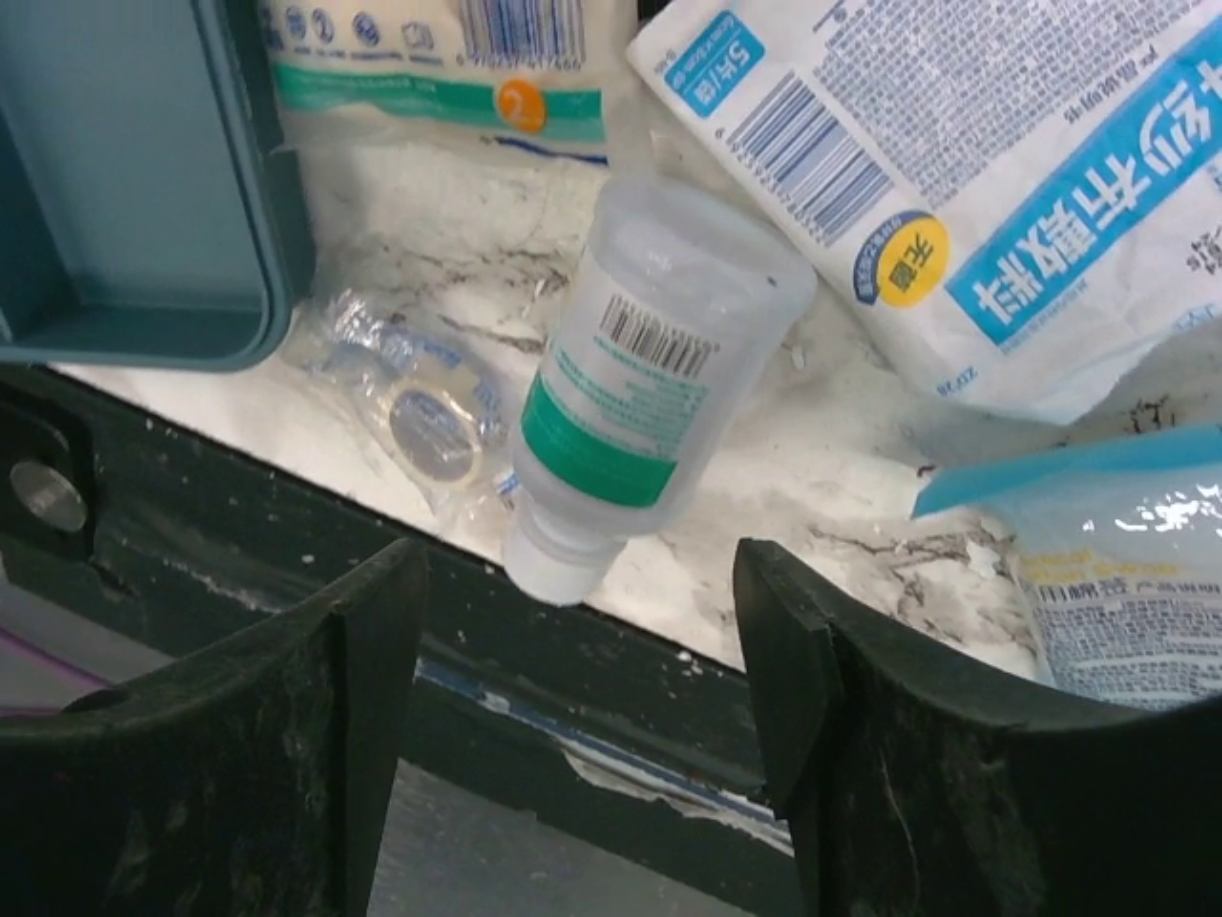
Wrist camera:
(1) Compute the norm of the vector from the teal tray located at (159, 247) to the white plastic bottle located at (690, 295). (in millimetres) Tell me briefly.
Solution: ~150 millimetres
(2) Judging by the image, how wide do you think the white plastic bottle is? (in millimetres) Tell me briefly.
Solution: Close to 38 millimetres.
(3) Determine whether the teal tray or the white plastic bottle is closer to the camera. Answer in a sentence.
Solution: That's the white plastic bottle.
